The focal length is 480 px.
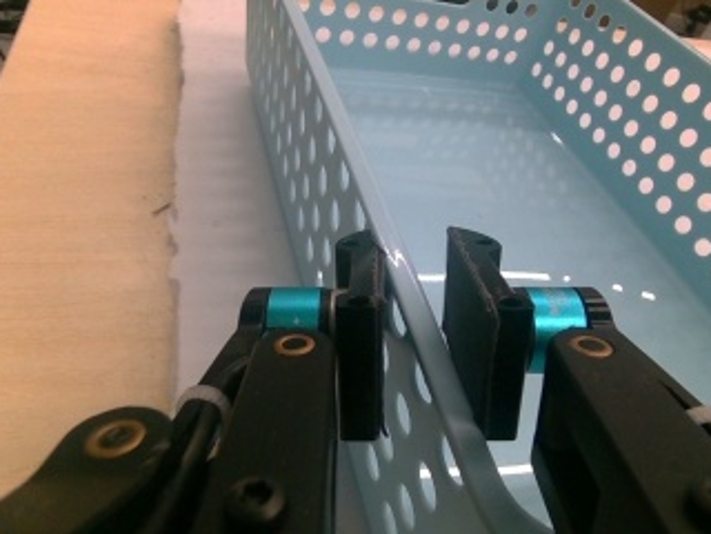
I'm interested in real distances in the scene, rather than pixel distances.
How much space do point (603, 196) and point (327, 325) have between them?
266 millimetres

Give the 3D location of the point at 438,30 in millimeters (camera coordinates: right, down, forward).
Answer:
(55, -155, 313)

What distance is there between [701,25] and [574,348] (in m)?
3.33

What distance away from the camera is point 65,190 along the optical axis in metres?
0.23

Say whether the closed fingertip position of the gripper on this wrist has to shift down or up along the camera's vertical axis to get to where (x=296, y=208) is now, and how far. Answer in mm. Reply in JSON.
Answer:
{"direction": "up", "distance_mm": 32}

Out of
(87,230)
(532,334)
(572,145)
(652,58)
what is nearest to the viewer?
(532,334)

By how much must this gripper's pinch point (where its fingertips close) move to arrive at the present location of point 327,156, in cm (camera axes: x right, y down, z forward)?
(-2.2, -4.4, 4.6)

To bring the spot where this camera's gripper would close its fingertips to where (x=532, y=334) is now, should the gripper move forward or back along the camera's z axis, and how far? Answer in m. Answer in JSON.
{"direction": "back", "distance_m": 0.034}

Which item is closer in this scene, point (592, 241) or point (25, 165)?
point (25, 165)

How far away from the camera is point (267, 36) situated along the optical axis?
0.23 meters

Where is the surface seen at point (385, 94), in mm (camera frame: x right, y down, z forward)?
(20, -112, 312)

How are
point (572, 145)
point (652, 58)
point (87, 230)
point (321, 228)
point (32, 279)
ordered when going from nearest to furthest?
point (321, 228) < point (32, 279) < point (87, 230) < point (652, 58) < point (572, 145)

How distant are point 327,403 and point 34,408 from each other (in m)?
0.15

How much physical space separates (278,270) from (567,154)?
0.708ft

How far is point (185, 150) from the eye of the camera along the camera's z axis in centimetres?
24.6

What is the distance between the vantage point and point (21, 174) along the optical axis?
9.30 inches

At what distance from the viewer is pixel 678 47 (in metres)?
0.25

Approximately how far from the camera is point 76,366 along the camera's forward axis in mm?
181

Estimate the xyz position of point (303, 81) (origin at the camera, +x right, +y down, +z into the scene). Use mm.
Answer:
(-19, -69, 181)

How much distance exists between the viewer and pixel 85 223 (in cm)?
22.4

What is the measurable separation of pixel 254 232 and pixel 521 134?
0.20m

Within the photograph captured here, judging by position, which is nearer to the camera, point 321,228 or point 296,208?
point 321,228

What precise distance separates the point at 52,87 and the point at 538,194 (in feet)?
0.95

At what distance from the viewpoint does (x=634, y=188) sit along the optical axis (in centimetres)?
27.7

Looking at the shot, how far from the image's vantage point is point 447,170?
279mm

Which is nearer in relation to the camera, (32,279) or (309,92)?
(309,92)

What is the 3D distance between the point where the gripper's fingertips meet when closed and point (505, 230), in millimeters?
159
